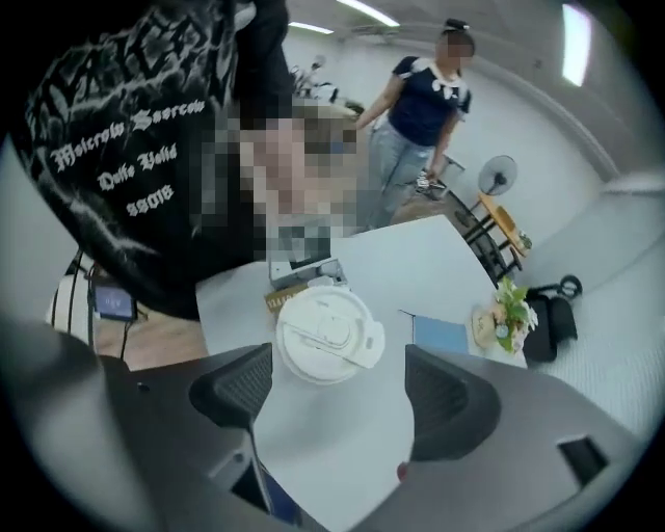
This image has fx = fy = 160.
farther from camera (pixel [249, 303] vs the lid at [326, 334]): pixel [249, 303]
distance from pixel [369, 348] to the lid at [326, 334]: 36 millimeters
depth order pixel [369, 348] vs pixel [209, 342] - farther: pixel [209, 342]
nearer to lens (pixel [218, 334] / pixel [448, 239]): pixel [218, 334]
